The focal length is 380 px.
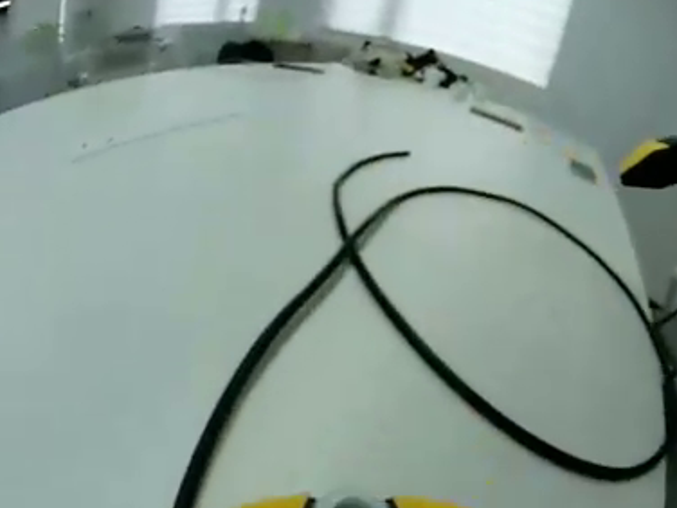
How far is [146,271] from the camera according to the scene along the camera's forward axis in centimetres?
20.6

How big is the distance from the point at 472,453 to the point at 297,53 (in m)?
2.50

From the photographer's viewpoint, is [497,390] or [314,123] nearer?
[497,390]

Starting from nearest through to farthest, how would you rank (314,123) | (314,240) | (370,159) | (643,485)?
(643,485)
(314,240)
(370,159)
(314,123)

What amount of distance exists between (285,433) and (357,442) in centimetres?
2.9

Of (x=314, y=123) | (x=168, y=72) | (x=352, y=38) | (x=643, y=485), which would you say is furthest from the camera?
(x=352, y=38)

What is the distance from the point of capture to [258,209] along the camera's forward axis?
286 millimetres

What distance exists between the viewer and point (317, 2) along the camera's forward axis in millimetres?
2426

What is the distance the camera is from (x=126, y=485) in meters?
0.10

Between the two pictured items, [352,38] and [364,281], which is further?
[352,38]

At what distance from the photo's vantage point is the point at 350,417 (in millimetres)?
148

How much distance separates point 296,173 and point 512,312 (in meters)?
0.23

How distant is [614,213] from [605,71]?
1.86 m

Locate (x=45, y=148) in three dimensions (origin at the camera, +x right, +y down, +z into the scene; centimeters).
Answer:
(-37.7, -15.9, 37.8)

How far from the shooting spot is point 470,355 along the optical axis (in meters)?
0.19

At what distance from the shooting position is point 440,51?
2.19 m

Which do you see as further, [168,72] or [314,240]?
[168,72]

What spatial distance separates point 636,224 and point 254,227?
8.619 feet

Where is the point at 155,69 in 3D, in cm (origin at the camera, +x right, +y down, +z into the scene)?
(-132.6, -142.9, 236.8)

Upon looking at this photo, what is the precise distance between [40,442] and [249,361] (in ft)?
0.33

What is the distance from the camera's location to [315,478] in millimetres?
122

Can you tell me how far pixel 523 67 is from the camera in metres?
1.95

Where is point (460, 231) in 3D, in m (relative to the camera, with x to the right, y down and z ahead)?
(0.104, -0.022, 0.319)
